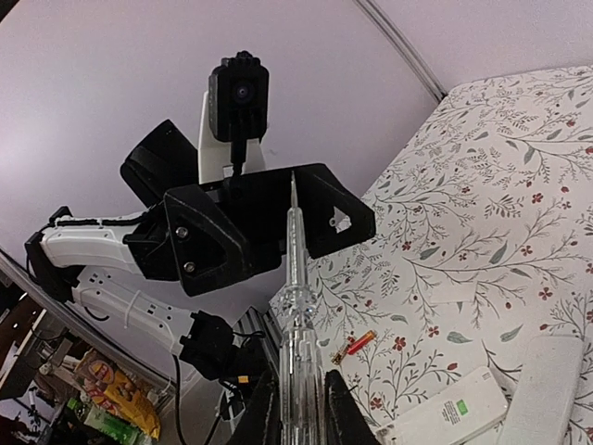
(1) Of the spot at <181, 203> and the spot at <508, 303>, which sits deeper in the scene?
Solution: spot at <508, 303>
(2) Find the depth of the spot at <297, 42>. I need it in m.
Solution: 0.631
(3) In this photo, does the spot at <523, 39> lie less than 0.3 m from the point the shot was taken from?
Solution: No
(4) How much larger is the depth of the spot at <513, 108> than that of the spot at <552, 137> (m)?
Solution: 0.111
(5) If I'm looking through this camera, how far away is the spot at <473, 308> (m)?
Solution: 0.300
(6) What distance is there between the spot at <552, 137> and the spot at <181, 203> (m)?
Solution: 0.480
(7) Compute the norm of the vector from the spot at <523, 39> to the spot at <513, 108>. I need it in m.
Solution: 0.152
